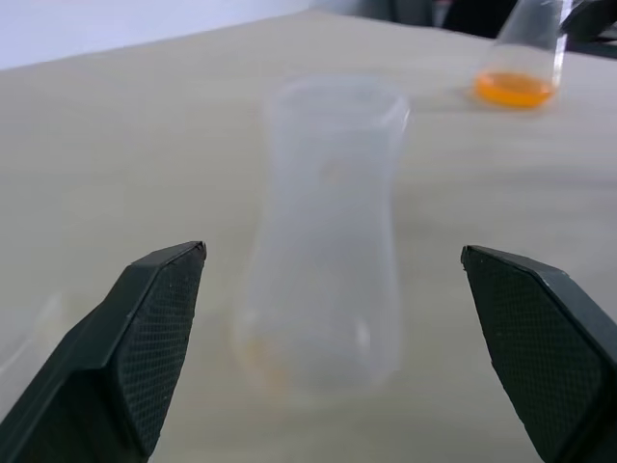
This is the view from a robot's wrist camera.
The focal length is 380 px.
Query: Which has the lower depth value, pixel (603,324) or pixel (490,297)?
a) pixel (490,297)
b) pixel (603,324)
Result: b
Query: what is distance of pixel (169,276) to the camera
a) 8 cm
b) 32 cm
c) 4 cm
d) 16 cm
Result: a
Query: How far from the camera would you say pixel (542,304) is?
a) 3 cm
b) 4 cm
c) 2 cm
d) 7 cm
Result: d
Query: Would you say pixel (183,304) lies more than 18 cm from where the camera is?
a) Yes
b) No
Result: b
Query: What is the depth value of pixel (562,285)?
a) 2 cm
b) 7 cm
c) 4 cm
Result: b
